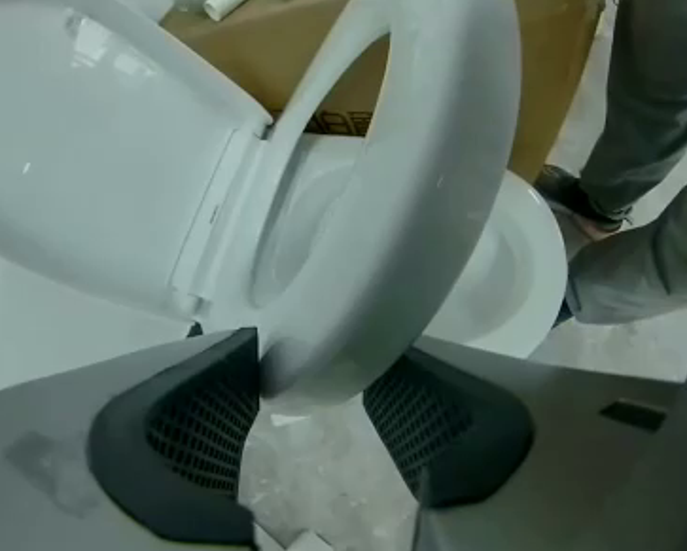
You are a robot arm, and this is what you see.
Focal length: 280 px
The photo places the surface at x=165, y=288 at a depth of 417 millimeters.
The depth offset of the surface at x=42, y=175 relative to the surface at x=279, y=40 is -81 millimeters.
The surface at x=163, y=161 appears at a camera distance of 364 millimeters.
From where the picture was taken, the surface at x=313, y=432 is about 818 millimeters away.
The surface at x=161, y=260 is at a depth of 403 millimeters.
